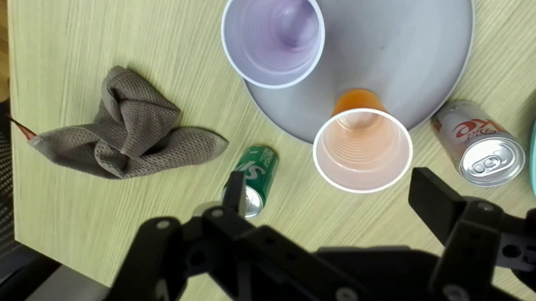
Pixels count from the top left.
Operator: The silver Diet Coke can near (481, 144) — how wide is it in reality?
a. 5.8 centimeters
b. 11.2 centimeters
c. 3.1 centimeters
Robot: a.
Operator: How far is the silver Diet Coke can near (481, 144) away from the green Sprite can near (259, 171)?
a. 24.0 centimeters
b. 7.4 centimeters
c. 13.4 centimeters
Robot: a.
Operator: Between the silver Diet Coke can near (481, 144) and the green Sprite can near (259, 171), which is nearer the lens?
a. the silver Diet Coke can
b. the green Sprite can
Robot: a.
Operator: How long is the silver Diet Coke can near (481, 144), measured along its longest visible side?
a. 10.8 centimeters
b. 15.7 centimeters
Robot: a.
